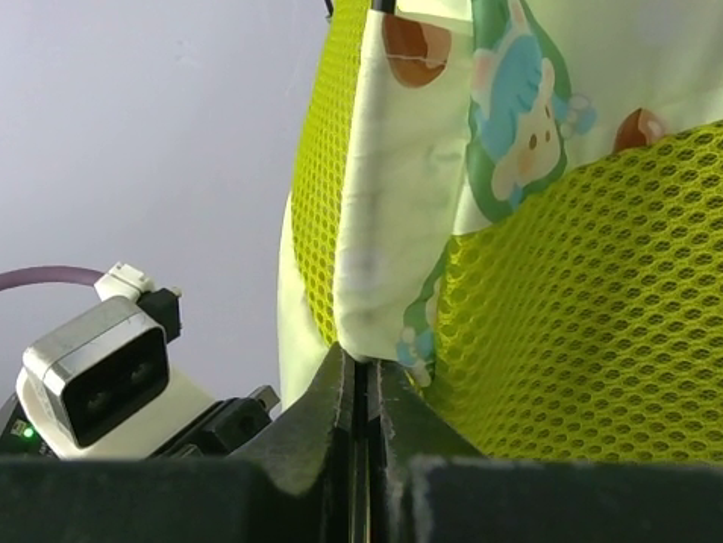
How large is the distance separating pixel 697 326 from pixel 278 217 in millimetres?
467

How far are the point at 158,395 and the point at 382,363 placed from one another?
151mm

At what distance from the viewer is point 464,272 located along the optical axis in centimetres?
13.6

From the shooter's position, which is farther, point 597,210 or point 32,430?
point 32,430

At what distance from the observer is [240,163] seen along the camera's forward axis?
0.558 m

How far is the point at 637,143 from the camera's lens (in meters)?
0.157

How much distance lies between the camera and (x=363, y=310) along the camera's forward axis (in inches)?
4.93

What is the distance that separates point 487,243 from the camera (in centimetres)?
13.8

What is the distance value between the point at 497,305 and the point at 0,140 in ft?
1.737

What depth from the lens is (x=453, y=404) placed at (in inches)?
5.71

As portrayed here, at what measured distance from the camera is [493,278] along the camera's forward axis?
141 millimetres

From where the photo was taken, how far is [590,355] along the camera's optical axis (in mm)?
168

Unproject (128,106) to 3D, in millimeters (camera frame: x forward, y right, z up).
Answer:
(525, -205, 145)

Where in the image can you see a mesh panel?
(634, 307)

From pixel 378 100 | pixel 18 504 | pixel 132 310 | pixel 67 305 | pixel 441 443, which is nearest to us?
pixel 18 504

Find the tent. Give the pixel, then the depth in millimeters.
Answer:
(376, 216), 120 millimeters

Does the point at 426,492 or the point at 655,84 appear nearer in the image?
the point at 426,492

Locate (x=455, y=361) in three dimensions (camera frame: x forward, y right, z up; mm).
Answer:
(141, 22, -22)

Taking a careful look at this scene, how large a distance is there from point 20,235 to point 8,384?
0.179 metres
